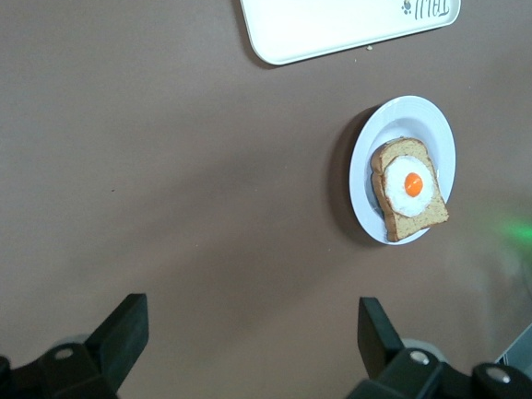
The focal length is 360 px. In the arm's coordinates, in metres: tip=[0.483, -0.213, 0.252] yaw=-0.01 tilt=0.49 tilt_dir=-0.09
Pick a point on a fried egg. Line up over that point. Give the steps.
Fried egg: pixel (410, 188)
Where the gripper would land: (155, 214)
Error right in the picture ≈ 0.345 m
Error up in the picture ≈ 0.005 m
Picture right, in the arm's axes = (cos(yaw), sin(yaw)) = (cos(-0.01), sin(-0.01)) = (1.000, -0.010)
Picture up, in the arm's axes = (-sin(yaw), cos(yaw)) = (0.010, 1.000)
Move = error right × picture right + error up × picture up = 0.345 × (1.000, -0.010) + 0.005 × (0.010, 1.000) = (0.345, 0.002) m
New position = tip + move = (0.483, -0.213) + (0.345, 0.002) = (0.828, -0.211) m
Distance to move = √(0.345² + 0.002²) = 0.345 m
Lined up to begin with (within 0.02 m)? 0.345 ≥ 0.02, so no
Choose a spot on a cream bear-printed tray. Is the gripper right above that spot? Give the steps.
Cream bear-printed tray: pixel (328, 4)
Where the gripper would land: (155, 214)
Error right in the picture ≈ 0.228 m
Error up in the picture ≈ 0.250 m
Picture right, in the arm's axes = (cos(yaw), sin(yaw)) = (cos(-0.01), sin(-0.01)) = (1.000, -0.010)
Picture up, in the arm's axes = (-sin(yaw), cos(yaw)) = (0.010, 1.000)
Move = error right × picture right + error up × picture up = 0.228 × (1.000, -0.010) + 0.250 × (0.010, 1.000) = (0.231, 0.248) m
New position = tip + move = (0.483, -0.213) + (0.231, 0.248) = (0.714, 0.035) m
Distance to move = √(0.231² + 0.248²) = 0.339 m
Lined up (within 0.02 m)? 0.339 ≥ 0.02, so no
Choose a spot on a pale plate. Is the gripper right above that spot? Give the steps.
Pale plate: pixel (360, 188)
Where the gripper would land: (155, 214)
Error right in the picture ≈ 0.267 m
Error up in the picture ≈ 0.010 m
Picture right, in the arm's axes = (cos(yaw), sin(yaw)) = (cos(-0.01), sin(-0.01)) = (1.000, -0.010)
Picture up, in the arm's axes = (-sin(yaw), cos(yaw)) = (0.010, 1.000)
Move = error right × picture right + error up × picture up = 0.267 × (1.000, -0.010) + 0.010 × (0.010, 1.000) = (0.267, 0.007) m
New position = tip + move = (0.483, -0.213) + (0.267, 0.007) = (0.750, -0.206) m
Distance to move = √(0.267² + 0.007²) = 0.267 m
Lined up (within 0.02 m)? 0.267 ≥ 0.02, so no
